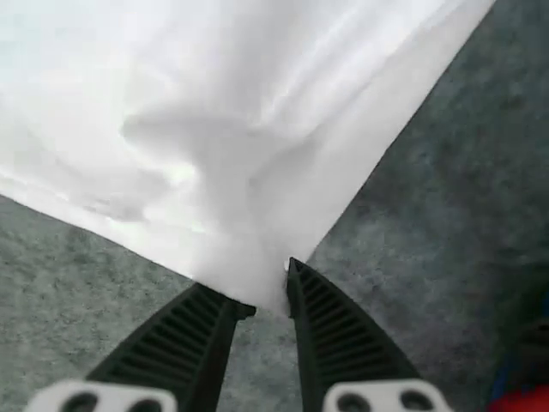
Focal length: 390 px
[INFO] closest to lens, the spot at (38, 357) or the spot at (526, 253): spot at (526, 253)
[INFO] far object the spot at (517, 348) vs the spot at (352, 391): spot at (517, 348)
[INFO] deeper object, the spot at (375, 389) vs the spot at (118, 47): spot at (118, 47)
